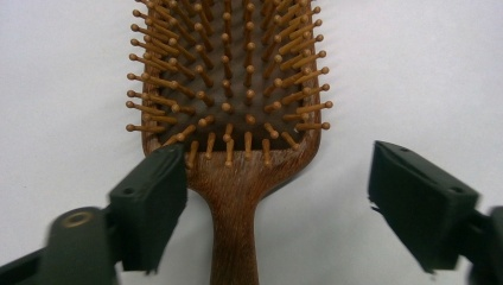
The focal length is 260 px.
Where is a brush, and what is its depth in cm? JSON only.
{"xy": [229, 94], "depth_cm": 9.7}
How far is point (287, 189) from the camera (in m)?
0.127
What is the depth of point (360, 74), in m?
0.140
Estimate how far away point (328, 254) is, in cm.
12.1
